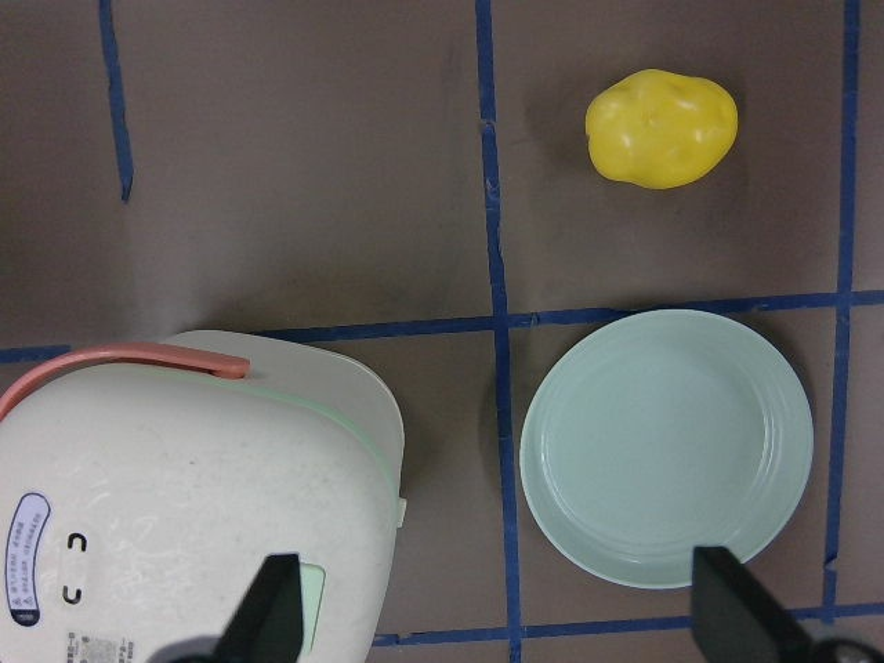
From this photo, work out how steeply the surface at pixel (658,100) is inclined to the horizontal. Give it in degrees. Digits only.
13

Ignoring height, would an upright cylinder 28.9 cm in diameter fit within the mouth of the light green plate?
no

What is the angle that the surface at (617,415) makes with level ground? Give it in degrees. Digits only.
5

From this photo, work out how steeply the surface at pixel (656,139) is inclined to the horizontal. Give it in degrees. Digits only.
11

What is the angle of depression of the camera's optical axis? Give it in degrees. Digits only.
80

